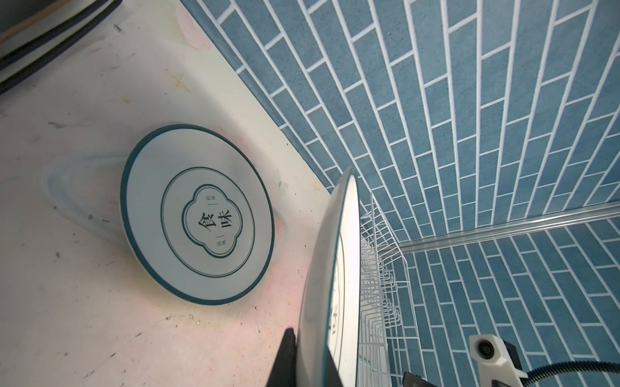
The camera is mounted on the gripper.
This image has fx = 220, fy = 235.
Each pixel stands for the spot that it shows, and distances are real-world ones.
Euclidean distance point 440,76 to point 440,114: 7.4 cm
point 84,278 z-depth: 15.0 cm
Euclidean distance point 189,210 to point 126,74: 13.3 cm
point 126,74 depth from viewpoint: 20.7 cm
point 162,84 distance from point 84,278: 19.4 cm
